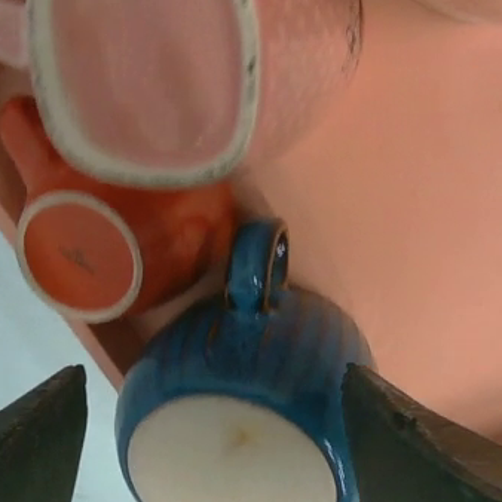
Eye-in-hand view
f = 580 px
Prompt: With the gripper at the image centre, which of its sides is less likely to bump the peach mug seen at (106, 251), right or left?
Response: Right.

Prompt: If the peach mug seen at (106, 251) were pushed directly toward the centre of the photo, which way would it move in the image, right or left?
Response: Right.

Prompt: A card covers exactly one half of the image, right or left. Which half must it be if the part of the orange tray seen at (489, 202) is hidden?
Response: Right.

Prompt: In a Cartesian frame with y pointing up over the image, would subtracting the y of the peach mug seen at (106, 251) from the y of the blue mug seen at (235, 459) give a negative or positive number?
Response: Negative.

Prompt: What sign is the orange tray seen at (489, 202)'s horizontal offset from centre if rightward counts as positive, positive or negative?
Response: Positive.

